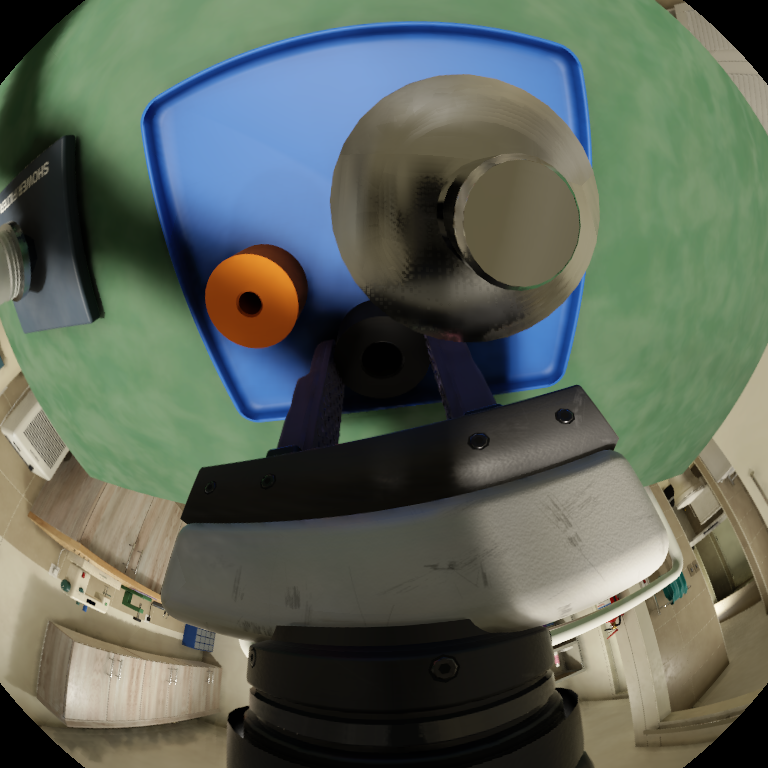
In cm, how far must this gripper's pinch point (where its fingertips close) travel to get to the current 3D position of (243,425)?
12.3

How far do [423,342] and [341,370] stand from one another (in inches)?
1.62

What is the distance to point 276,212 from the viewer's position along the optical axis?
112 mm

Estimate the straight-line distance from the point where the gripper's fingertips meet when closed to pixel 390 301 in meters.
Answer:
0.097

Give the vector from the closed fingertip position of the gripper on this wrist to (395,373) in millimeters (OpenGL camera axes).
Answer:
(7, -16, 9)

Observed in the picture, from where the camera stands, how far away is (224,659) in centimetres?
197.4

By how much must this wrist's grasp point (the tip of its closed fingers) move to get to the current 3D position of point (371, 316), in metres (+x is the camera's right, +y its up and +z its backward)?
(-0.004, 0.008, 0.027)

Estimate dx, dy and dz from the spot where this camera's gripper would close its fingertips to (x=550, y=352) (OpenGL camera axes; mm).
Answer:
(106, -2, -12)

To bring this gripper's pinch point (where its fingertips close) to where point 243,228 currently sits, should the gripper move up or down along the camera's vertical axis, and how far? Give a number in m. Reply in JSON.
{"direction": "up", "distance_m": 0.052}

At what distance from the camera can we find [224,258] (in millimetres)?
122

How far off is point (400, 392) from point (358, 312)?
0.045 m

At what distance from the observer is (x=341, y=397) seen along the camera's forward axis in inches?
5.29

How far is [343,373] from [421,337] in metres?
0.041

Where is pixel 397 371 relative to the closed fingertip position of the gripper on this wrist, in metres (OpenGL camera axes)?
(0.008, -0.015, 0.009)

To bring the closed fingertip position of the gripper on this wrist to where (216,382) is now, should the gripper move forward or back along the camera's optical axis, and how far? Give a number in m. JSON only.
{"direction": "forward", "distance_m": 0.021}

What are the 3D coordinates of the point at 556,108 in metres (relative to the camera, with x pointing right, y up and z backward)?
(0.082, 0.131, -0.077)

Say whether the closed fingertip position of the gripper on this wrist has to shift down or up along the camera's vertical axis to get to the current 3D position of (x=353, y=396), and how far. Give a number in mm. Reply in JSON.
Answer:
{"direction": "down", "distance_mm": 29}

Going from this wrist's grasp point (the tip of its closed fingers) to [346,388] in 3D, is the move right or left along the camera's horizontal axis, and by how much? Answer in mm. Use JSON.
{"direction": "left", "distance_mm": 21}

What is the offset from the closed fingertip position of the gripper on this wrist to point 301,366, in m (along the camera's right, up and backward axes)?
(-0.046, -0.011, -0.012)

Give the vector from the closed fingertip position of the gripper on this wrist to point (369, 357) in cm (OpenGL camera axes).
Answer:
(-0.6, -0.7, -0.2)
